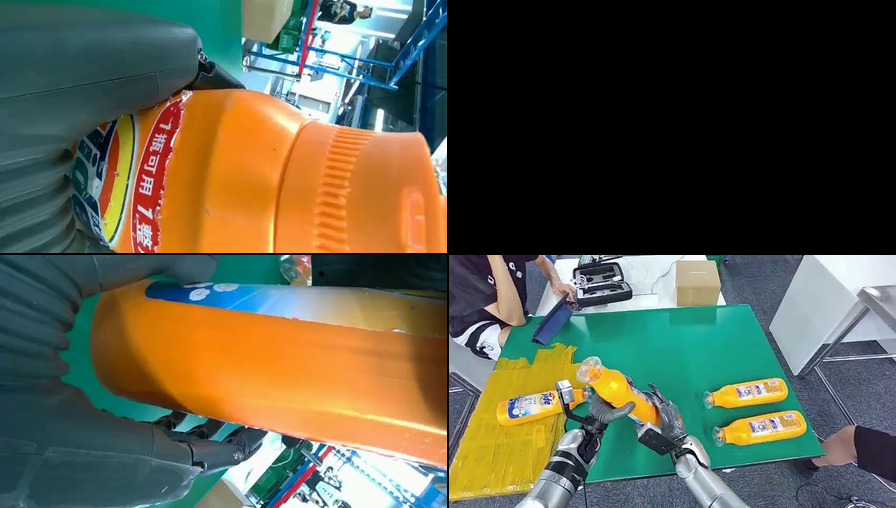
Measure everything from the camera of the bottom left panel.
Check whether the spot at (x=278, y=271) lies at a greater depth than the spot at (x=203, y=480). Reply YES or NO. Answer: NO
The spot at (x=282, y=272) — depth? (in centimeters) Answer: 33.9 cm
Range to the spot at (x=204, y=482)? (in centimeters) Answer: 66.8 cm
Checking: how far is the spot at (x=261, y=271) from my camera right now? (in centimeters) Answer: 30.8 cm
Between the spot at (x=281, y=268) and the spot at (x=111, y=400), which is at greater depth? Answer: The spot at (x=281, y=268)
